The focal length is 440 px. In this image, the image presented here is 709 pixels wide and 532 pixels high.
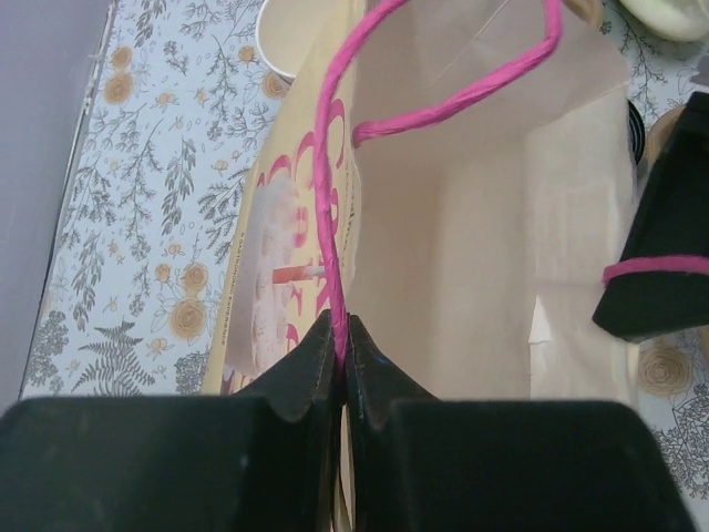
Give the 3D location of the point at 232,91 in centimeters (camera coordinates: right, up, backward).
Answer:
(-12.3, 19.3, -46.7)

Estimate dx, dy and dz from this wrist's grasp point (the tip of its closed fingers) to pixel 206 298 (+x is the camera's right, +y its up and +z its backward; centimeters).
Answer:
(-13.7, -1.0, -28.1)

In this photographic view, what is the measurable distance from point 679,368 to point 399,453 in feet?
1.292

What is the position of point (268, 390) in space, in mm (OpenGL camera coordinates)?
(-14, -23, -81)

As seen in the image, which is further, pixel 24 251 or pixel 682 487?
pixel 24 251

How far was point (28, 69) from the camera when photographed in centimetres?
45.8

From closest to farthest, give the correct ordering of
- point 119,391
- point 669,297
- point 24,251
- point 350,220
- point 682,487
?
point 350,220 → point 669,297 → point 682,487 → point 119,391 → point 24,251

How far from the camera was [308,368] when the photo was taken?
0.309ft

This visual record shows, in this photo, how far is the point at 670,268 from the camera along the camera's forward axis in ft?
0.462

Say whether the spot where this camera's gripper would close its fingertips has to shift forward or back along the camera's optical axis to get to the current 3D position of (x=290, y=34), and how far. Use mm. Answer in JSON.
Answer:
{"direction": "forward", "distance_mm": 155}

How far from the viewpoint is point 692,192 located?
0.133 meters

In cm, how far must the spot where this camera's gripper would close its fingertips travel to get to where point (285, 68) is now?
21.6

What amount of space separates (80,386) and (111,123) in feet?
0.964

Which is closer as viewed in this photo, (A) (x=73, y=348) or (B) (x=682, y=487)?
(B) (x=682, y=487)

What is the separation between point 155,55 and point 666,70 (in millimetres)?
519

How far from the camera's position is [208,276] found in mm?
434

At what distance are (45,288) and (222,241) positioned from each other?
223 millimetres

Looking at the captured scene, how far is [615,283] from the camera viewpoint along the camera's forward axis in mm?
160

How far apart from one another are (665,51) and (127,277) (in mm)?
550

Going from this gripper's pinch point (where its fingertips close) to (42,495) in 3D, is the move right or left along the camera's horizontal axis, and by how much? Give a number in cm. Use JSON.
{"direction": "left", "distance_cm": 1.9}

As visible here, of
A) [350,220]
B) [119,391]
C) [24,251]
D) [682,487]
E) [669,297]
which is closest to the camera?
[350,220]

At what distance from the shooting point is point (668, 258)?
0.460 feet

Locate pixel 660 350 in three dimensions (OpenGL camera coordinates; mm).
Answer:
(245, -63, -334)

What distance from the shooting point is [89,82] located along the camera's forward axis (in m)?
0.517

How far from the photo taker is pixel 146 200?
46.7 cm

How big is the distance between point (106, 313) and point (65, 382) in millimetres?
84

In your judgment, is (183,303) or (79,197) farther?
(79,197)
